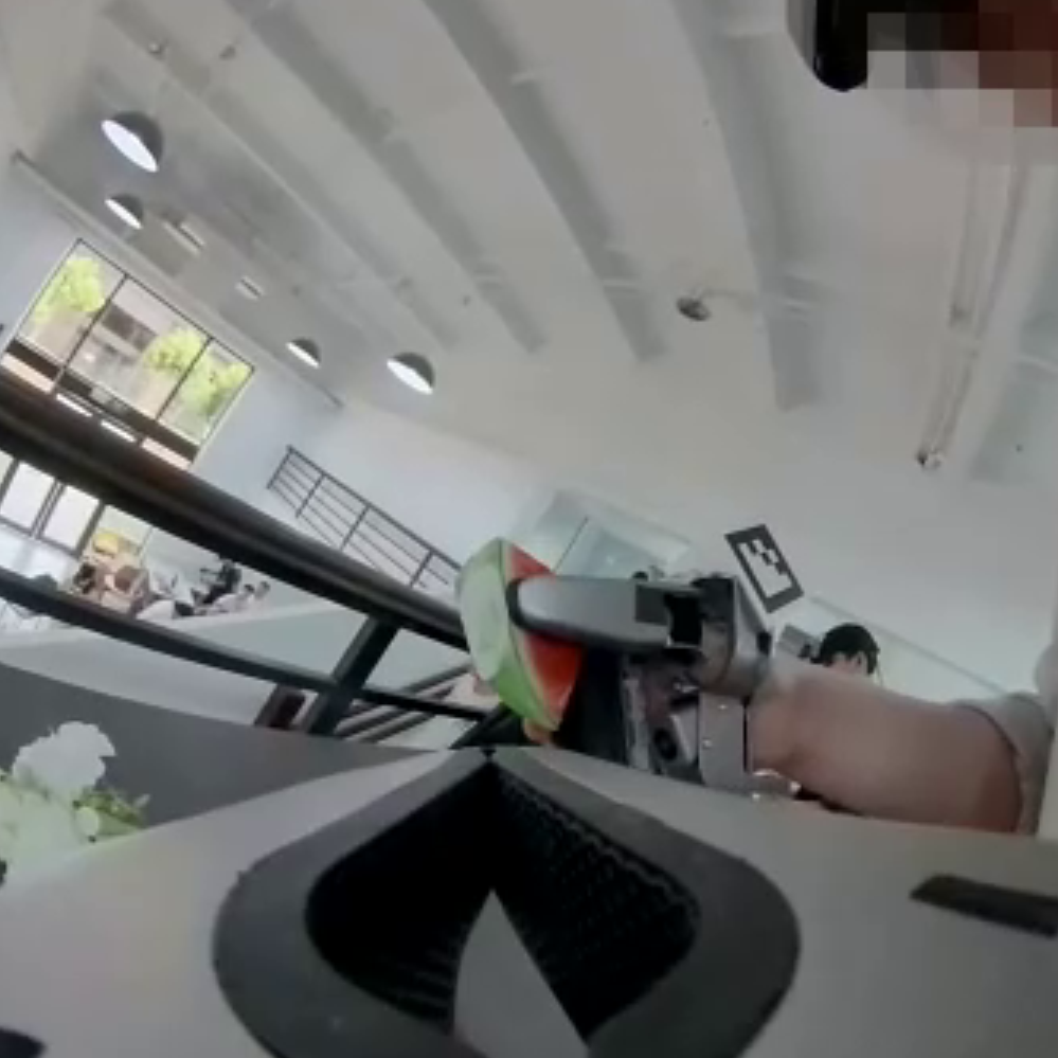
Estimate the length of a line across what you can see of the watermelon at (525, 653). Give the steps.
Real size ≈ 9.5 cm
Edges: (482, 548), (554, 724)
Size in the image = √((554 − 482)² + (724 − 548)²) = 190 px
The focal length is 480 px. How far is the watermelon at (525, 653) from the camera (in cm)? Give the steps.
Depth = focal length × real size / size in the image = 480 × 9.5 / 190 = 24.0 cm
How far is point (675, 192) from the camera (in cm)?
217.6
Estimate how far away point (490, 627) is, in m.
0.233
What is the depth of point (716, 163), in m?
1.906
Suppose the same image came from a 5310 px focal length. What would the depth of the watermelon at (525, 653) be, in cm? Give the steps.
Depth = focal length × real size / size in the image = 5310 × 9.5 / 190 = 265.5 cm
